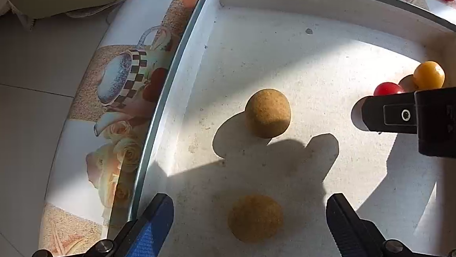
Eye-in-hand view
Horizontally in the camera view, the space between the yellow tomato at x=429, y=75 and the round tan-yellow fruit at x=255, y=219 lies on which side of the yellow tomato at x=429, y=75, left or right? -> left
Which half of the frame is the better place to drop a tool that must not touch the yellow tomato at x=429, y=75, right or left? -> left
